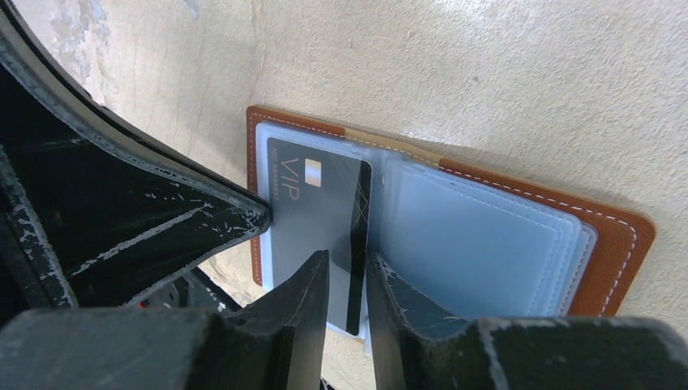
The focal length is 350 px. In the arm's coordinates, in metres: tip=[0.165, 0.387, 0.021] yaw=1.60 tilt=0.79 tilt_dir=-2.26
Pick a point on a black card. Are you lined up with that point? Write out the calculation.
Black card: at (319, 180)
Spot straight below the gripper: (350, 259)
Offset right in the picture ~ -0.014 m
Offset up in the picture ~ 0.032 m
Picture right, in the arm's axes = (cos(yaw), sin(yaw)) = (cos(1.60), sin(1.60)) = (-0.029, 1.000)
Picture up, in the arm's axes = (-sin(yaw), cos(yaw)) = (-1.000, -0.029)
Move = offset right * picture right + offset up * picture up = -0.014 * (-0.029, 1.000) + 0.032 * (-1.000, -0.029) = (-0.032, -0.015) m
Goal = tip + move = (0.165, 0.387) + (-0.032, -0.015) = (0.133, 0.372) m
Distance to move = sqrt((-0.032)**2 + (-0.015)**2) = 0.035 m
Lined up (within 0.02 m)? 0.035 >= 0.02, so no
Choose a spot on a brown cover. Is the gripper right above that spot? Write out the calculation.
Brown cover: at (624, 227)
Spot straight below the gripper: (350, 259)
Offset right in the picture ~ 0.088 m
Offset up in the picture ~ 0.034 m
Picture right, in the arm's axes = (cos(yaw), sin(yaw)) = (cos(1.60), sin(1.60)) = (-0.029, 1.000)
Picture up, in the arm's axes = (-sin(yaw), cos(yaw)) = (-1.000, -0.029)
Move = offset right * picture right + offset up * picture up = 0.088 * (-0.029, 1.000) + 0.034 * (-1.000, -0.029) = (-0.037, 0.087) m
Goal = tip + move = (0.165, 0.387) + (-0.037, 0.087) = (0.128, 0.474) m
Distance to move = sqrt((-0.037)**2 + 0.087**2) = 0.095 m
Lined up (within 0.02 m)? 0.095 >= 0.02, so no
